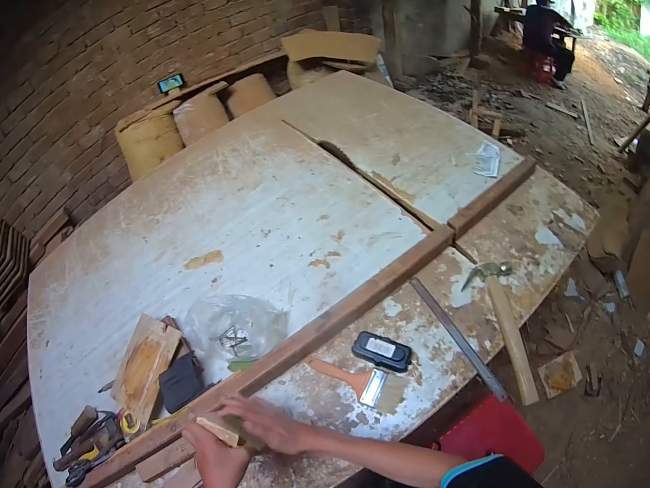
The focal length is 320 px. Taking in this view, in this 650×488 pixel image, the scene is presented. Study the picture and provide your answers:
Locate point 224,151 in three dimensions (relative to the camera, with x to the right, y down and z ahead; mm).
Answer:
(-368, -347, 1103)

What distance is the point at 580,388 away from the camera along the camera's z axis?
1050mm

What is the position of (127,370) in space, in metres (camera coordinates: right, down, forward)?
(-0.459, 0.277, 0.587)

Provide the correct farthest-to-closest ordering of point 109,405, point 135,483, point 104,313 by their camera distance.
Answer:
point 104,313 → point 109,405 → point 135,483

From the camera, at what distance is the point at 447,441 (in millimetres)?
687

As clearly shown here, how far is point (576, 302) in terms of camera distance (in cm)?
129.2

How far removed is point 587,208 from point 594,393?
3.549 ft

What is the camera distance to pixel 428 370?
0.531 m

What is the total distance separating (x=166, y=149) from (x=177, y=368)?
5.328ft

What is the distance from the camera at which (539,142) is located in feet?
7.359

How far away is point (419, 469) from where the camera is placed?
1.075ft

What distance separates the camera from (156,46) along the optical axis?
1.584 meters

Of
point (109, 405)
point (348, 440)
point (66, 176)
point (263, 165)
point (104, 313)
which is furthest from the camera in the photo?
point (66, 176)

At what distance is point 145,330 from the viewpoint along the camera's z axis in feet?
2.080

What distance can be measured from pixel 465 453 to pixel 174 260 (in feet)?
3.160

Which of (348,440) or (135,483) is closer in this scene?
(348,440)

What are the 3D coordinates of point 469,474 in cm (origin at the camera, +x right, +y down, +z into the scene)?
(17.2, 26.6, 27.2)

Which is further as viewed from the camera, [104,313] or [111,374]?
[104,313]

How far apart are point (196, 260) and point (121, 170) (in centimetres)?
168.7

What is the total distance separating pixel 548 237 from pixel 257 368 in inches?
28.90

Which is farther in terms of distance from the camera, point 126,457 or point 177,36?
point 177,36

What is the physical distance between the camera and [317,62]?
6.442ft

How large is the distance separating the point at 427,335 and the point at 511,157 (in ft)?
2.097
